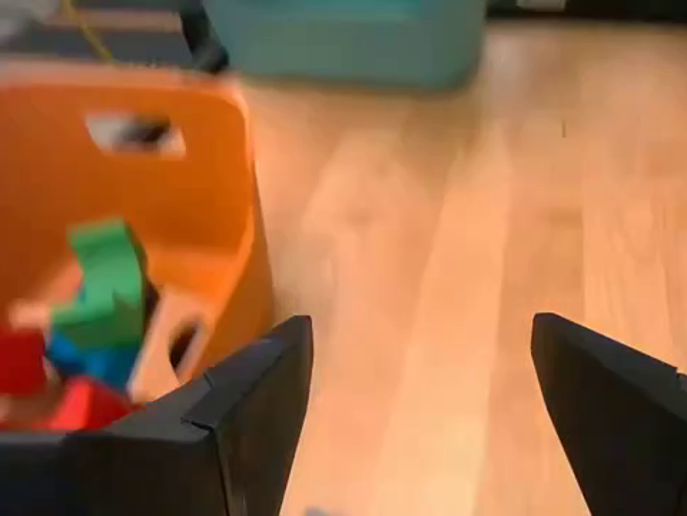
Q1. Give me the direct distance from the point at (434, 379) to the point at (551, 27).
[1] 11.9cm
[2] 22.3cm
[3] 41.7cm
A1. 3

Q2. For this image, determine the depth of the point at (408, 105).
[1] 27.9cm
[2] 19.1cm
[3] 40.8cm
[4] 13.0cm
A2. 3

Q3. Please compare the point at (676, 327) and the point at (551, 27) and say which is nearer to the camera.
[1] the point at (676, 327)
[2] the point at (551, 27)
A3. 1

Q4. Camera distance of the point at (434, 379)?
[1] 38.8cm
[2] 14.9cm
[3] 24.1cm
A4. 3

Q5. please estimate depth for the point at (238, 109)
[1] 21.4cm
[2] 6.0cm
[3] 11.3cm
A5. 1

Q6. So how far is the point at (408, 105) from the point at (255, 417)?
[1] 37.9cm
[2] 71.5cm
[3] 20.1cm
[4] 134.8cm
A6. 1

